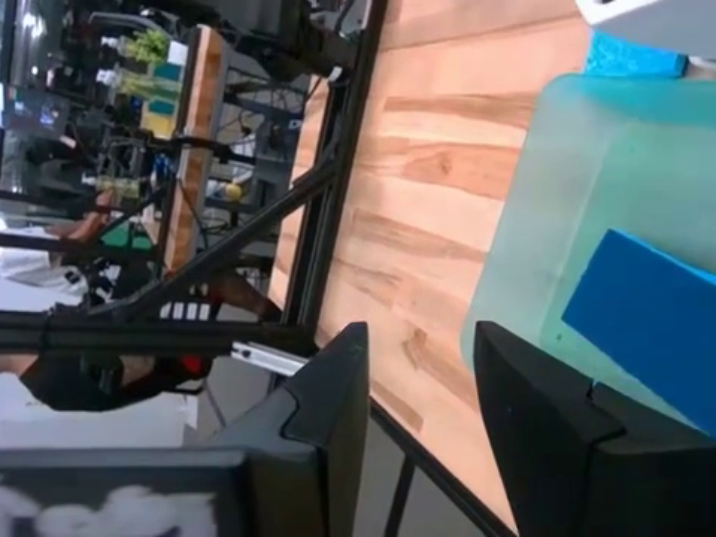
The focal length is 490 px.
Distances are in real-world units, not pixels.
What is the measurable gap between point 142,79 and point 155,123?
0.164 meters

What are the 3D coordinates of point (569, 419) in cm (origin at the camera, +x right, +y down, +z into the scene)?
(2.8, 2.0, 6.3)

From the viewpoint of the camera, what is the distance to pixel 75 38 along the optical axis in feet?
13.074

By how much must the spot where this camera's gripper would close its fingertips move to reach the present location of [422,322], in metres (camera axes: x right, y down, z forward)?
(0.045, 0.034, 0.351)

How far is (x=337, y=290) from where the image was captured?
607mm

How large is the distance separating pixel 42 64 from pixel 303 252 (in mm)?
4410

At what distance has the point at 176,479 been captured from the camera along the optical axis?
0.034 metres

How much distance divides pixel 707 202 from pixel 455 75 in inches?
10.41

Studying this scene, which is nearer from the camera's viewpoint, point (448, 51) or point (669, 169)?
point (669, 169)

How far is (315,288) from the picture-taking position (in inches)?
24.87

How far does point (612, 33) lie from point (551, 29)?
20.6cm

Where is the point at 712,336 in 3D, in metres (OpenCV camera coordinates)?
(0.171, 0.033, 0.224)

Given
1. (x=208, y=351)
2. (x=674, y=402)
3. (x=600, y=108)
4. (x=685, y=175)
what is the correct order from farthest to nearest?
(x=208, y=351) > (x=600, y=108) > (x=685, y=175) > (x=674, y=402)

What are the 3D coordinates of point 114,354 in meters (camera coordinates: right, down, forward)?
(-0.260, 0.091, 0.531)

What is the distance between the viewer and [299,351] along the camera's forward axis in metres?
0.633

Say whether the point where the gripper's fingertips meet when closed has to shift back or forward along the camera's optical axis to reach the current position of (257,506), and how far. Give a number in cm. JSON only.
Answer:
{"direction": "back", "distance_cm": 7.2}

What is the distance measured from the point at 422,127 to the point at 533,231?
0.616 ft

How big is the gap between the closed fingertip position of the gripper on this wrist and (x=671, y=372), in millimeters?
196

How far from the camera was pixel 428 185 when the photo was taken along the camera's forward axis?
471 mm

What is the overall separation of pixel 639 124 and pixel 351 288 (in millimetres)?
359

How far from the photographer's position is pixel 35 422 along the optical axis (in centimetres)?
320.8

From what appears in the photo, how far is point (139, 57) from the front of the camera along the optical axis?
1.610m

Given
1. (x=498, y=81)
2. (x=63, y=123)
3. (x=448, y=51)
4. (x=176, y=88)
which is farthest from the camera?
(x=63, y=123)

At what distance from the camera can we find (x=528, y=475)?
76mm

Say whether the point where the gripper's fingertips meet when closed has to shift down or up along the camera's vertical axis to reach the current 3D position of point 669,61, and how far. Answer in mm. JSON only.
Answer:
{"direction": "up", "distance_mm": 137}

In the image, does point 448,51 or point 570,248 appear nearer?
point 570,248

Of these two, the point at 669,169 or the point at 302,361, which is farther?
the point at 302,361
